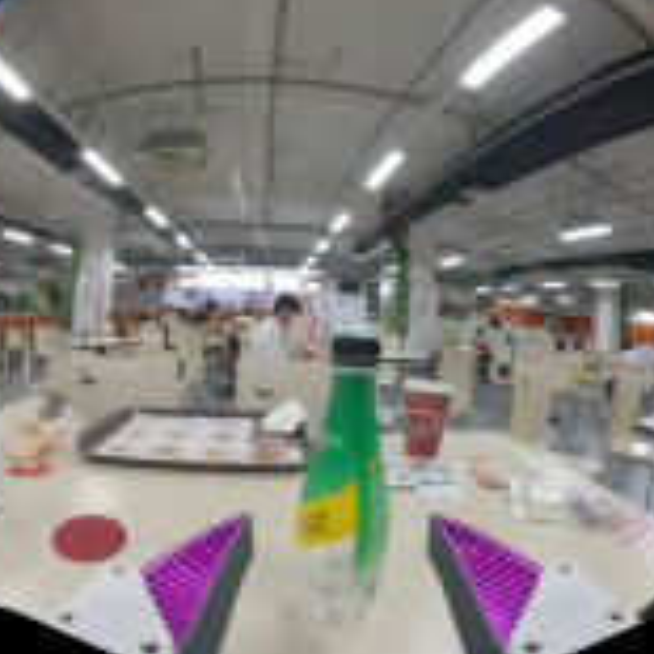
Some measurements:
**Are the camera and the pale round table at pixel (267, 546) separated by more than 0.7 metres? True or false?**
False.

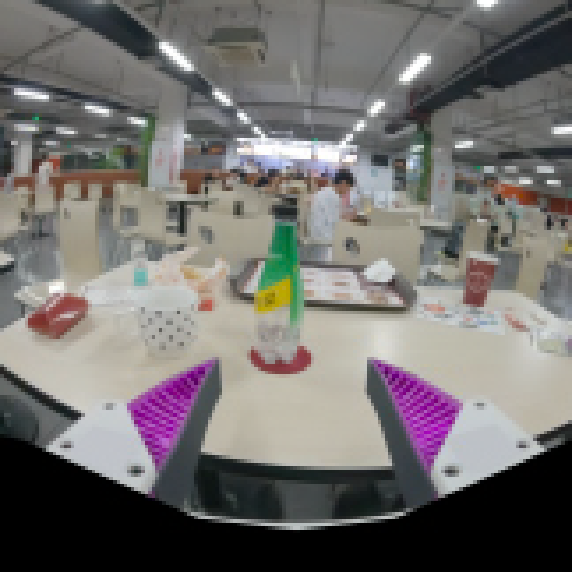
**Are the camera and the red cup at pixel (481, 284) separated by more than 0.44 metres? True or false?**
True.

